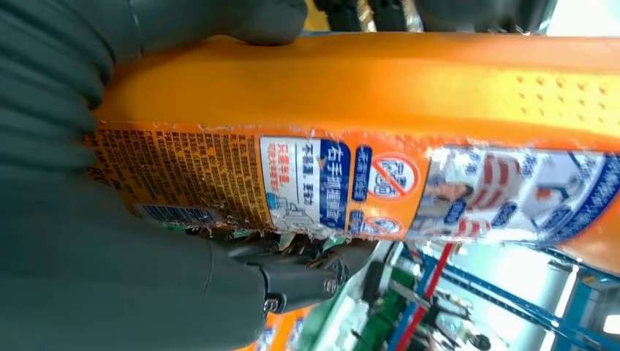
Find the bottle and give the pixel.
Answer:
(380, 124)

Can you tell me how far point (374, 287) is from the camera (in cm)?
91.1

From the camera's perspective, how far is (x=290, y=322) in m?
0.441

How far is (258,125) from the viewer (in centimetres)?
9.1
